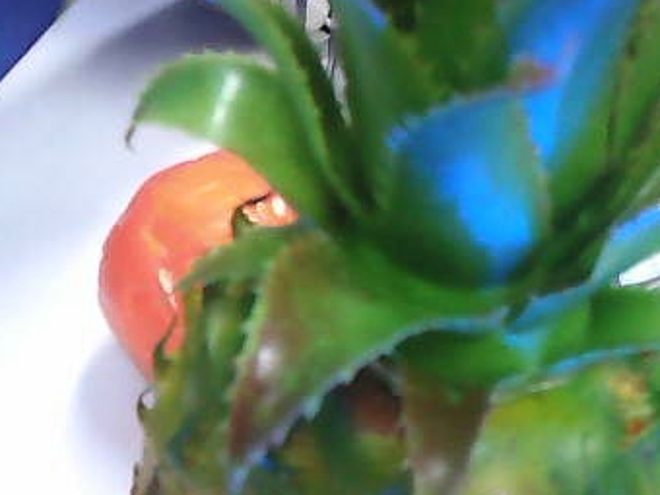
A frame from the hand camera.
distant one of point (84, 61), point (449, 379)	point (84, 61)
camera depth of point (98, 445)	25.4 cm
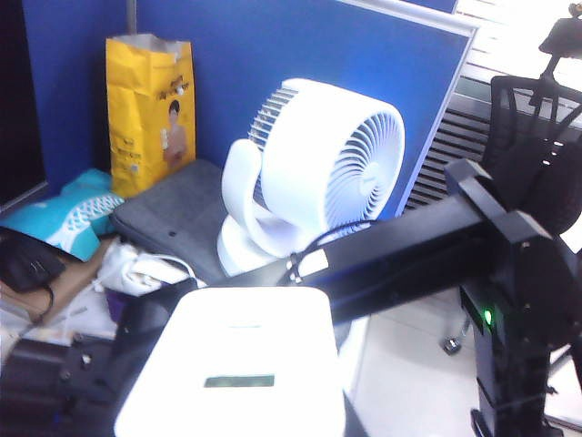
distant one of point (255, 26), point (13, 266)	point (255, 26)
camera depth of point (235, 44)	74.3 cm
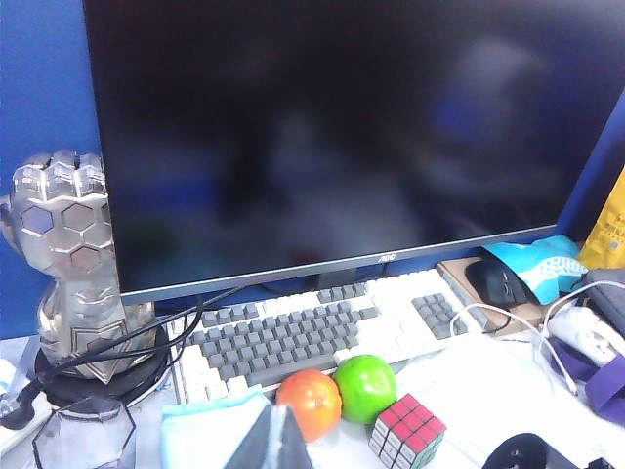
distant one of point (350, 149), point (20, 273)	point (20, 273)
camera depth of point (324, 317)	63.0 cm
